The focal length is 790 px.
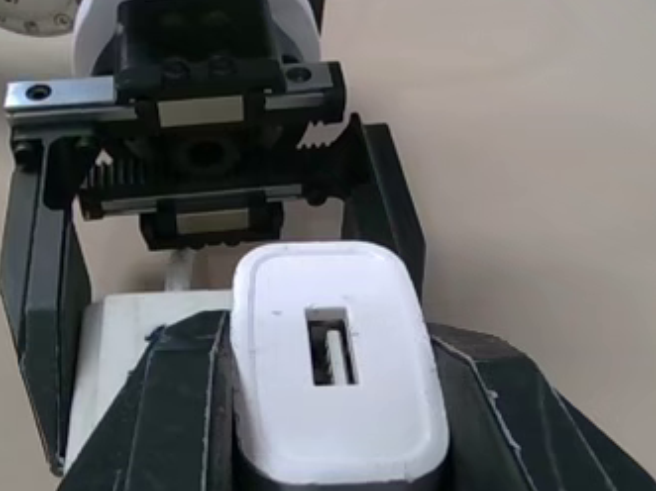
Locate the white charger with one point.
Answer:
(335, 385)

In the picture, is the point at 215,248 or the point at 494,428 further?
the point at 215,248

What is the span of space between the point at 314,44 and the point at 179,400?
0.136 meters

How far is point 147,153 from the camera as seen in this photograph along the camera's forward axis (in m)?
0.168

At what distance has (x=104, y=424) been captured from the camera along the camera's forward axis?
0.219 feet

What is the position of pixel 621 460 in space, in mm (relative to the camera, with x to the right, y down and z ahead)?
(25, 18, 68)

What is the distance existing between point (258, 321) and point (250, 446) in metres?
0.017

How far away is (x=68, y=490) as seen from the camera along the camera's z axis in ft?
0.199

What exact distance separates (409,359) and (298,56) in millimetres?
114

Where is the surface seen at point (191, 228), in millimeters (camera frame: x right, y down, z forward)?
(-32, -4, 183)

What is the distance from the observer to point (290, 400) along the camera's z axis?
0.081 meters

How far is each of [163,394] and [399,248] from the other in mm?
81

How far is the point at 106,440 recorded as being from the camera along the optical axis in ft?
0.213

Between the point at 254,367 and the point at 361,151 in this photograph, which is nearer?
the point at 254,367

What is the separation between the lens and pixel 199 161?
0.562ft

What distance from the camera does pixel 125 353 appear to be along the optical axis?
132mm

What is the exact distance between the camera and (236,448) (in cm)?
7.6
